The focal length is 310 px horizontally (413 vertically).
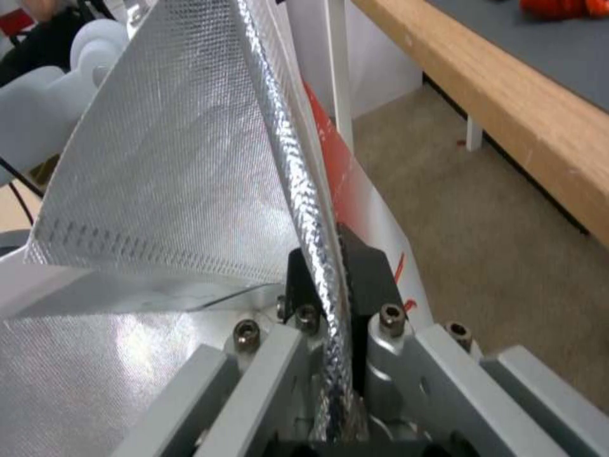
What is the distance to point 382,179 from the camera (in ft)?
4.151

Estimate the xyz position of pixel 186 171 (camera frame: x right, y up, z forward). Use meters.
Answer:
(-0.061, 0.022, 0.157)

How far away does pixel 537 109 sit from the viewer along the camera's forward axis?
0.172m

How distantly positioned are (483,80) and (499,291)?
0.841m

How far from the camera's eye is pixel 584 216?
0.143 m

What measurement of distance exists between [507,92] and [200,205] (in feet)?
0.624

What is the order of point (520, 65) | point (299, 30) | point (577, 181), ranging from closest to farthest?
point (577, 181) < point (520, 65) < point (299, 30)

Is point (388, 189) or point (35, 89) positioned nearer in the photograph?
point (35, 89)

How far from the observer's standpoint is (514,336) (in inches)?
31.80

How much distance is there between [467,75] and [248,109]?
153mm

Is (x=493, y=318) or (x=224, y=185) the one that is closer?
(x=224, y=185)

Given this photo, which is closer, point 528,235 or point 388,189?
point 528,235

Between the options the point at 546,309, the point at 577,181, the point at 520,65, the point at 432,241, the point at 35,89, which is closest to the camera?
the point at 577,181

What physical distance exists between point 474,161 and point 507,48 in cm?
109.7

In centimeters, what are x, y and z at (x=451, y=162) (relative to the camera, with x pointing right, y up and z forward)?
(57.6, 19.6, 120.9)

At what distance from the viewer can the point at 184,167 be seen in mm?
156

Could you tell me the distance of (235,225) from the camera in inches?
7.03

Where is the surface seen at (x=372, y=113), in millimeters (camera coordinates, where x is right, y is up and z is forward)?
(333, 436, 1540)

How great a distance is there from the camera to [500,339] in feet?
2.662

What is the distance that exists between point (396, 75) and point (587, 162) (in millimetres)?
1490

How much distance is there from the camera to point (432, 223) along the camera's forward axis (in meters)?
1.078

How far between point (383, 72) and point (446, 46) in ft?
4.399

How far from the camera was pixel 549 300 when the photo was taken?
2.732 ft
